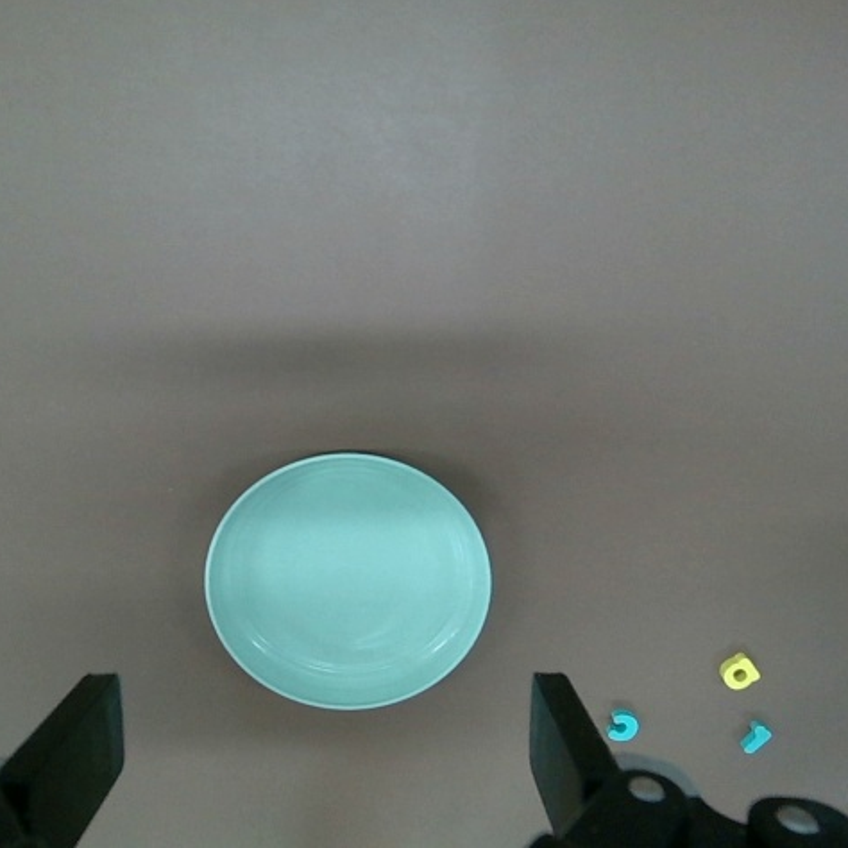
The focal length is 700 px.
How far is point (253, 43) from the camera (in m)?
0.409
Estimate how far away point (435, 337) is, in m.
0.459
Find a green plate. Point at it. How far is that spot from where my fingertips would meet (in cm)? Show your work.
Where the fingertips would meet: pixel (328, 688), depth ≈ 16.4 cm
Green plate: pixel (349, 571), depth ≈ 50.1 cm
Ahead = object depth − fingertip depth = 50.1 − 16.4 = 33.7 cm
Right of the fingertips ≈ -0.6 cm
Down from the fingertips ≈ 4.2 cm
Distance = √(ahead² + right² + down²) = √(33.7² + (-0.6)² + 4.2²) = 34.0 cm
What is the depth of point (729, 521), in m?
0.498
